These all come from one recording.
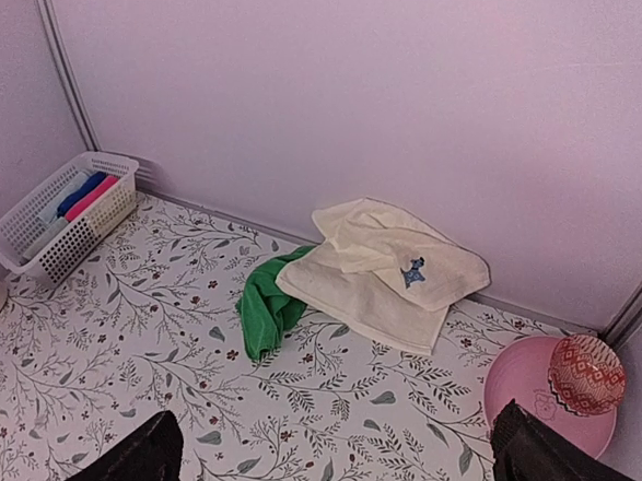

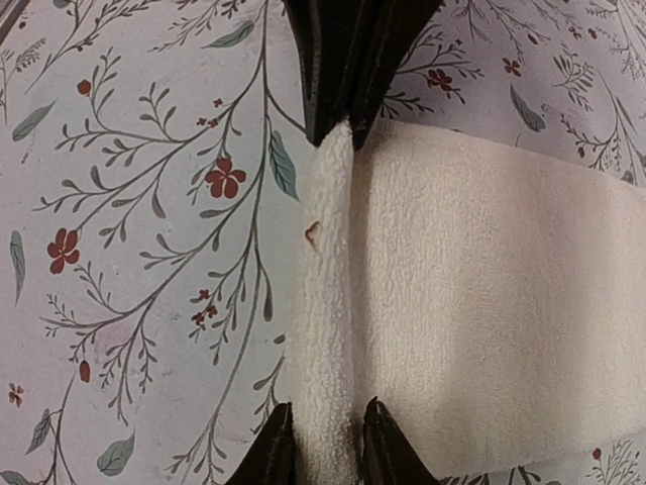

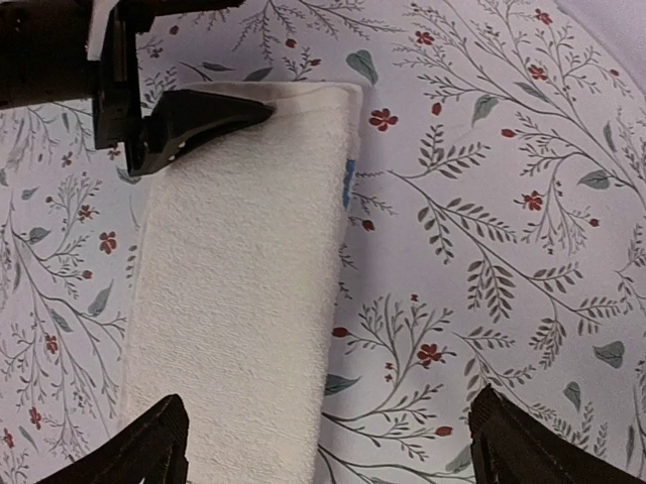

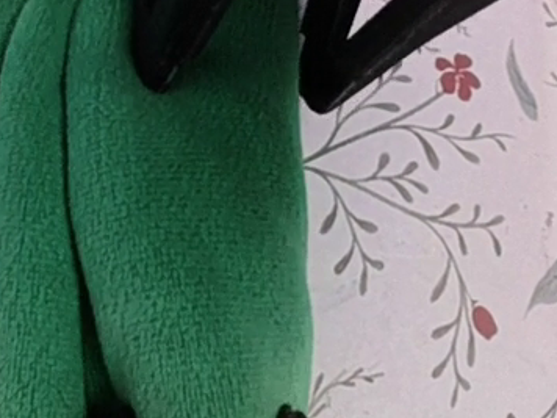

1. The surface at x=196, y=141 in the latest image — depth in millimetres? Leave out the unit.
101
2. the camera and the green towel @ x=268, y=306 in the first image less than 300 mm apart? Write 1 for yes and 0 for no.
0
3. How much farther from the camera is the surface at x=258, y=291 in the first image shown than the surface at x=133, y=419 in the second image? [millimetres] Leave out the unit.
426
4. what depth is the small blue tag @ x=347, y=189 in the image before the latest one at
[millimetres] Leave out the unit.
197
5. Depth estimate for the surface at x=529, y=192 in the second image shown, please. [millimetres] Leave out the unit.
127
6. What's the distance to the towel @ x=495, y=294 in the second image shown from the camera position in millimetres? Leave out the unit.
115
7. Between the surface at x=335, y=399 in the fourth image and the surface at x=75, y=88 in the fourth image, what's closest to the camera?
surface at x=75, y=88 in the fourth image
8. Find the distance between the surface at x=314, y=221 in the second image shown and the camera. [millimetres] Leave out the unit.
100
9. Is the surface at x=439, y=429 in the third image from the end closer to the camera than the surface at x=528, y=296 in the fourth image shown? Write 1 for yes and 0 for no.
1
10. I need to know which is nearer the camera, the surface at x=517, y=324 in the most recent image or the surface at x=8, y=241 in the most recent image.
surface at x=8, y=241 in the most recent image
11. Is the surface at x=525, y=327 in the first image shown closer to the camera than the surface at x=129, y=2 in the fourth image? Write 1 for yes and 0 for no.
0
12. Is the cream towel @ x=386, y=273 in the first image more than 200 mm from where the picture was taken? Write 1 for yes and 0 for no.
1
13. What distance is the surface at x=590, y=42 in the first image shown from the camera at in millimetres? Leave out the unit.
264
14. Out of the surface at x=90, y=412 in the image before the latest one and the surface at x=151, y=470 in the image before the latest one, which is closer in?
surface at x=151, y=470 in the image before the latest one
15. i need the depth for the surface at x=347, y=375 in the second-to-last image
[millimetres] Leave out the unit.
178
